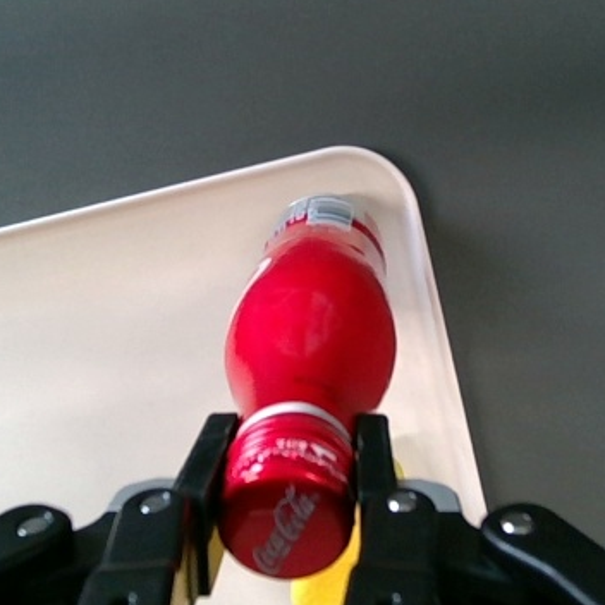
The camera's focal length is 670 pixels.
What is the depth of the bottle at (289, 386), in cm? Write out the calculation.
Actual span ≈ 3.9 cm
Endpoints: (229, 384), (384, 390)
Span in pixels = sqrt((384 - 229)^2 + (390 - 384)^2) = 155 px
Distance = focal length * actual span / span in pixels = 670 * 3.9 / 155 = 16.9 cm
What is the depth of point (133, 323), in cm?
33.0
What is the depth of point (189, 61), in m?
0.319
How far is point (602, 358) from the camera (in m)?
0.312
